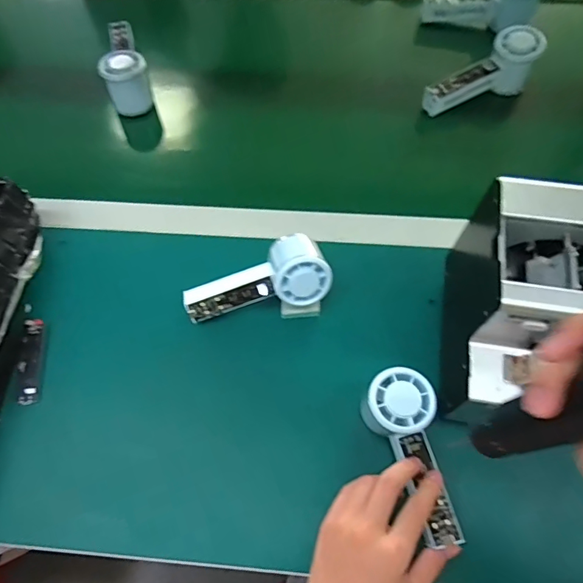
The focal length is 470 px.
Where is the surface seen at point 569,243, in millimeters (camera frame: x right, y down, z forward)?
(226, -36, 410)

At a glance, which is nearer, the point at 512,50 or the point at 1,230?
the point at 1,230

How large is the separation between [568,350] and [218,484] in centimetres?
37.5

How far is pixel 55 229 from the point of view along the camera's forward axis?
1.786 feet

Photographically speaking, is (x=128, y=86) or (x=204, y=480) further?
(x=128, y=86)

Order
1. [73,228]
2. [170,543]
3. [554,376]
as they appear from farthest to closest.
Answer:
[73,228]
[170,543]
[554,376]

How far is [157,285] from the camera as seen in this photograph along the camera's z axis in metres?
0.527

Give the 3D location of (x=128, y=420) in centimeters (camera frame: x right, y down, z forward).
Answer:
(-17.6, 13.9, 48.6)

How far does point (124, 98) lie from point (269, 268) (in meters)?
0.334

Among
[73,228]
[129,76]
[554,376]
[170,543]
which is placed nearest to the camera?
[554,376]

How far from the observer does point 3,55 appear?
1492 mm

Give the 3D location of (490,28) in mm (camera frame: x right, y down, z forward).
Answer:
(287, -379, 750)

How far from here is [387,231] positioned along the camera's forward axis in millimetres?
556

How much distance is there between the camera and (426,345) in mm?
505

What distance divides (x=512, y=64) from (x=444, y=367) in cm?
40.8

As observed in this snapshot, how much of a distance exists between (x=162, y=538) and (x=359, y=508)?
0.712 feet

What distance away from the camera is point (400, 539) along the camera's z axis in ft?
1.163

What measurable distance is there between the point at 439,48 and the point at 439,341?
525mm

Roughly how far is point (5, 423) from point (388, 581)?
1.267ft

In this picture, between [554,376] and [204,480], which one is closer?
[554,376]

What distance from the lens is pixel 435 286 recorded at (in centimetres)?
53.2

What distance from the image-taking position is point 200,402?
512 millimetres

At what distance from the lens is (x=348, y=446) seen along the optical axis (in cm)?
50.0
